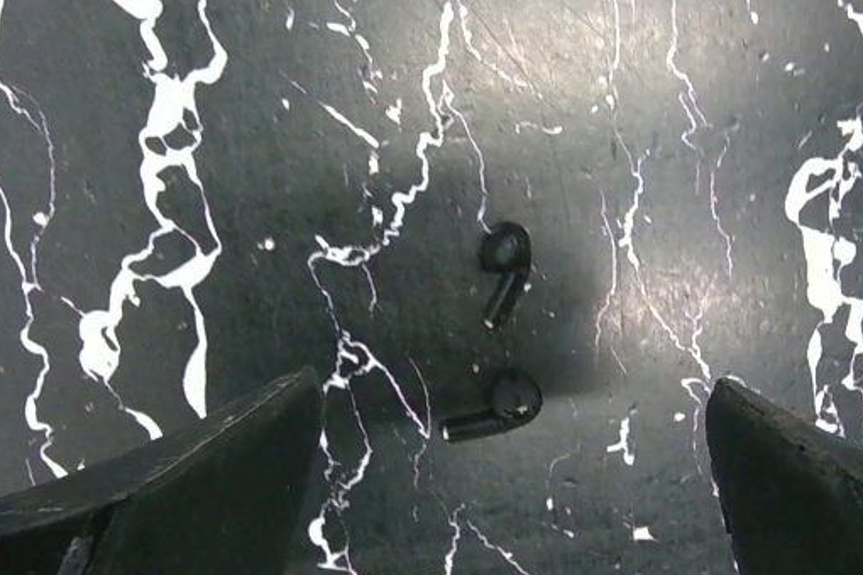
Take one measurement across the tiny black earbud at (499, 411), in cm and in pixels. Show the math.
True span ≈ 2.9 cm
Edge pixels: (463, 441), (534, 383)
Span in the image = √((534 - 463)² + (441 - 383)²) = 92 px
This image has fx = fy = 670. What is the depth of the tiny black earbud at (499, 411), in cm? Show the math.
Depth = focal length × true span / span in the image = 670 × 2.9 / 92 = 21.1 cm
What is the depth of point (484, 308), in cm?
20.0
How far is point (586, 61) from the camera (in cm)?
18.7
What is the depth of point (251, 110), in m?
0.181
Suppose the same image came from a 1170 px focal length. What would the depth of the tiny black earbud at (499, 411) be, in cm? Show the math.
Depth = focal length × true span / span in the image = 1170 × 2.9 / 92 = 36.9 cm
